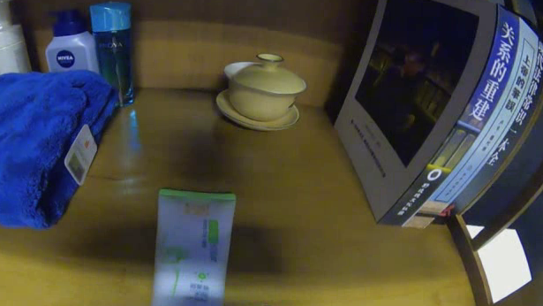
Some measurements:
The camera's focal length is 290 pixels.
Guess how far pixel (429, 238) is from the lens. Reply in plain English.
23.3 cm or so.
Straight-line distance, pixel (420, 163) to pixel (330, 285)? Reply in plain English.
The distance is about 12.0 cm.
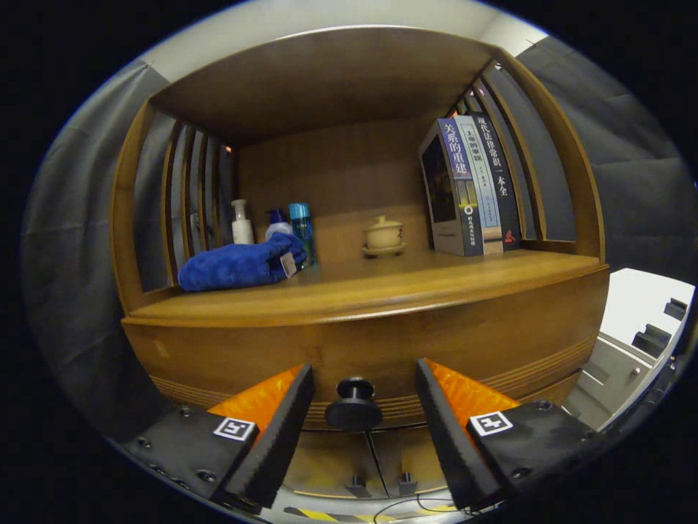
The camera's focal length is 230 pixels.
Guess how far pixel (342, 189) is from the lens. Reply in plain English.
56.7 cm or so.
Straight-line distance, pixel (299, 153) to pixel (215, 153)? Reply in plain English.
The distance is about 23.0 cm.
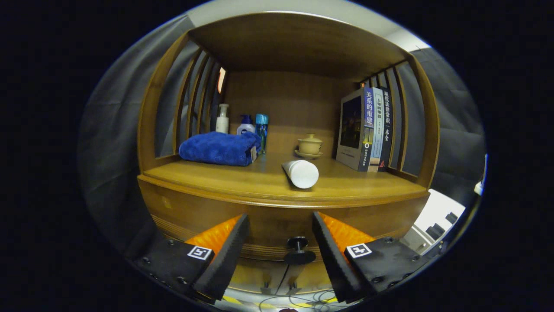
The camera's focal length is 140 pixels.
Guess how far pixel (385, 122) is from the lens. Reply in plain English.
28.2 cm or so.
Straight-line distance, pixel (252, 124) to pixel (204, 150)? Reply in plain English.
The distance is about 28.4 cm.
